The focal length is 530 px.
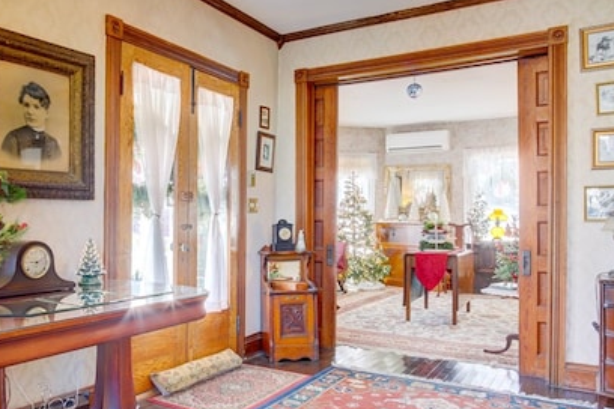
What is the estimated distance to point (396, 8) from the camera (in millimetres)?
4426

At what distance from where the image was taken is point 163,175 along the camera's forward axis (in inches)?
140

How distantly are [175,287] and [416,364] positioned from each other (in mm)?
2451

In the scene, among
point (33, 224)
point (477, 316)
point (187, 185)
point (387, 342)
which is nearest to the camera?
point (33, 224)

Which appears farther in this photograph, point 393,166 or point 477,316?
point 393,166

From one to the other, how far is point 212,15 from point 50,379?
2.89 m

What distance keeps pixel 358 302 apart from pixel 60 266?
5054mm

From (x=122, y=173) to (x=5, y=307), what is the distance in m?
1.41

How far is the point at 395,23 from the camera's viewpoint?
455cm

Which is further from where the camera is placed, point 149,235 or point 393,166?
point 393,166

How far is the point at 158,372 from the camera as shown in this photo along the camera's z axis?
11.5 feet

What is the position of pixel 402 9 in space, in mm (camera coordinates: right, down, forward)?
(761, -1593, 4452)

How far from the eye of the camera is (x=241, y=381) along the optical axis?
145 inches

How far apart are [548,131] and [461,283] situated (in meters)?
4.62

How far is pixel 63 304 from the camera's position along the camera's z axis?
6.89 ft

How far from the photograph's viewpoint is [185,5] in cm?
382

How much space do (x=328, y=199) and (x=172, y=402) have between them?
2.38m

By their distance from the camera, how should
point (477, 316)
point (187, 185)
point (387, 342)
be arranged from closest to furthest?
point (187, 185), point (387, 342), point (477, 316)

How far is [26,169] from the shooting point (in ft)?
8.51

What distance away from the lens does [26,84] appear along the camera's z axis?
2.61 meters

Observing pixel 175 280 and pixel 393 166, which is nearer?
pixel 175 280

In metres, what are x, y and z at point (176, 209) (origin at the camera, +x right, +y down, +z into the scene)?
(-0.95, 0.04, 3.74)

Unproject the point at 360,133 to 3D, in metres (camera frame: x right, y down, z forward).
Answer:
(0.94, -1.31, 9.86)
